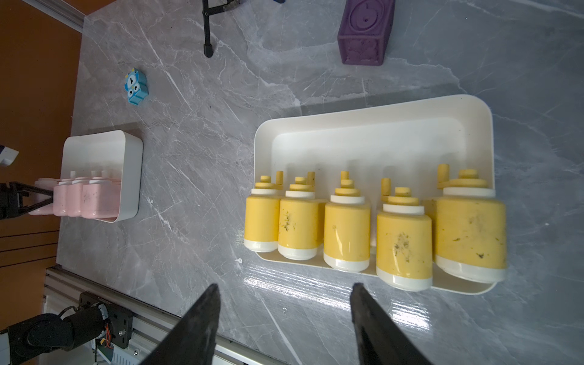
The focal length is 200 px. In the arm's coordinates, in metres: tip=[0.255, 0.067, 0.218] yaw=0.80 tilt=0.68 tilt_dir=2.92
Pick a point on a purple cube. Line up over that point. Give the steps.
Purple cube: at (368, 15)
Going straight down, the gripper lands at: (333, 245)
Offset right in the image ≈ 0.039 m
Offset up in the image ≈ 0.244 m
Image right, in the arm's axes = (cos(yaw), sin(yaw)) = (cos(0.80), sin(0.80)) = (0.697, 0.717)
Image up, in the arm's axes = (-sin(yaw), cos(yaw)) = (-0.717, 0.697)
Move = offset right · image right + offset up · image up = 0.039 · (0.697, 0.717) + 0.244 · (-0.717, 0.697) = (-0.148, 0.198) m
Goal = tip + move = (0.255, 0.067) + (-0.148, 0.198) = (0.107, 0.265) m
Length of the move = √((-0.148)² + 0.198²) = 0.247 m
Lined up already (within 0.02 m)? 0.247 ≥ 0.02, so no
